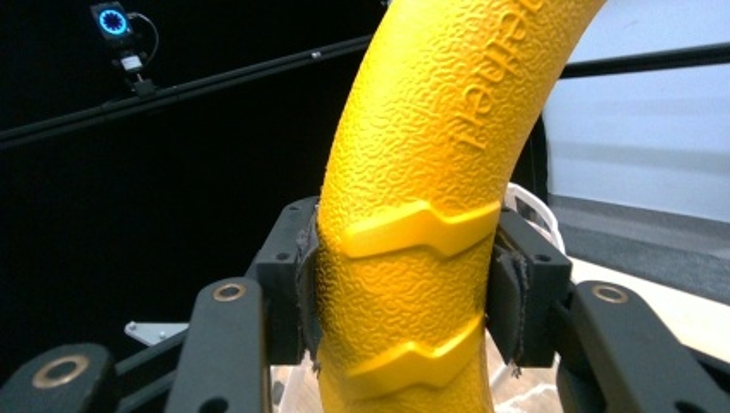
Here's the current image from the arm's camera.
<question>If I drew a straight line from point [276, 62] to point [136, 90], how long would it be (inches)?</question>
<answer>16.2 in.</answer>
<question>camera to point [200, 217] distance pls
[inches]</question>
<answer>48.6 in.</answer>
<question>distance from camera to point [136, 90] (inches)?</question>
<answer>40.0 in.</answer>
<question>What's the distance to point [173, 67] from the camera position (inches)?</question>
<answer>43.1 in.</answer>
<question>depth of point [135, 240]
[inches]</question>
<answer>44.8 in.</answer>
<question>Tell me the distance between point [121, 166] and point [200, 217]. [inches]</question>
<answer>10.8 in.</answer>
